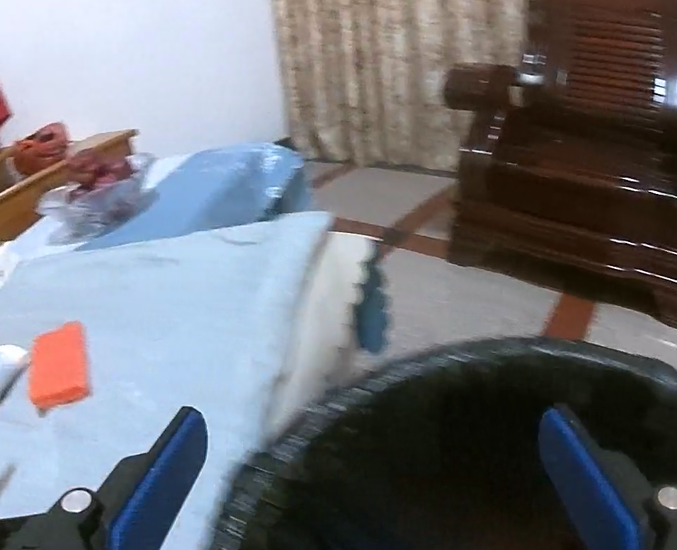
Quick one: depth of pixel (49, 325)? 47.4 cm
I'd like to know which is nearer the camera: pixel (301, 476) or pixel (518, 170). pixel (301, 476)
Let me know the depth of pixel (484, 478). 30.7 cm
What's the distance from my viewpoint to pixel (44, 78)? 144.1 cm
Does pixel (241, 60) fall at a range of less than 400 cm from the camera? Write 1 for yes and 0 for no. 1
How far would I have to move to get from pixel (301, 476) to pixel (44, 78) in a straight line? 200.8 cm
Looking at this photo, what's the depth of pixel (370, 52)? 210.3 cm
